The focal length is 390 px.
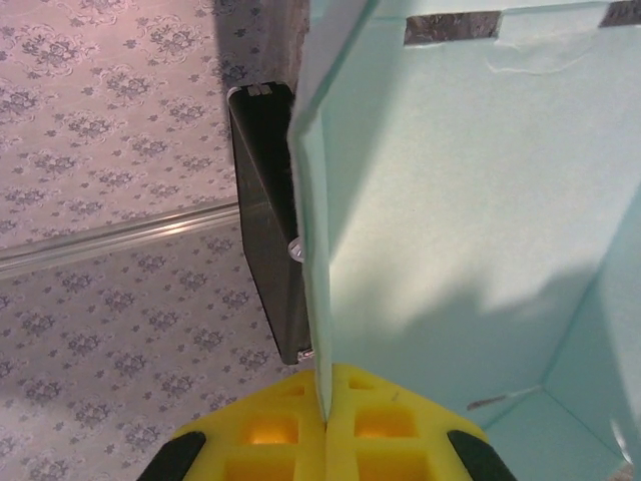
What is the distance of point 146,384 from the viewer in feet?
2.090

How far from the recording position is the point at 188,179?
69.6cm

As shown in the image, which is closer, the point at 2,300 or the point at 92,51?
the point at 92,51

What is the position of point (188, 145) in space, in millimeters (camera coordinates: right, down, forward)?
(-212, -152, 622)

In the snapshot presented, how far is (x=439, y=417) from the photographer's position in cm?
6.7

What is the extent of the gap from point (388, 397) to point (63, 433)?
70.7 centimetres

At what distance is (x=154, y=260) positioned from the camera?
739mm

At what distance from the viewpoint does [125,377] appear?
63.8 cm

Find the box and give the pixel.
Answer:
(461, 221)

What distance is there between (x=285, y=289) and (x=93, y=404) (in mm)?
471

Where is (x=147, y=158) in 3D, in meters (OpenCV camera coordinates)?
(-0.275, -0.130, 0.615)

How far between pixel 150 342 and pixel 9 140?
0.364m

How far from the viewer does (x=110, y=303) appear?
0.691 meters

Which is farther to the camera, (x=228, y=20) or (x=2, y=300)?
(x=2, y=300)

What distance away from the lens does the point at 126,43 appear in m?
0.449

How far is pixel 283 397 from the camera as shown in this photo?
0.250ft

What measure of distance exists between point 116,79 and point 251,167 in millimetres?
265

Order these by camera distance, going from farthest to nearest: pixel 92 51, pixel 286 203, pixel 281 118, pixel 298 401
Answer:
pixel 92 51
pixel 281 118
pixel 286 203
pixel 298 401
